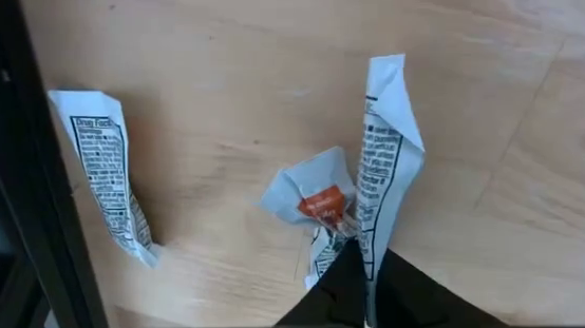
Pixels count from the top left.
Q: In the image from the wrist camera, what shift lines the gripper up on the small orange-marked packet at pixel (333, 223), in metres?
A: Left by 0.009 meters, then up by 0.016 meters
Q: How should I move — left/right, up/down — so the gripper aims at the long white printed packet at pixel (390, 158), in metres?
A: Right by 0.003 meters, then up by 0.037 meters
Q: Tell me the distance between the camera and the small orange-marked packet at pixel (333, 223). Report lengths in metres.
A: Roughly 0.094 meters
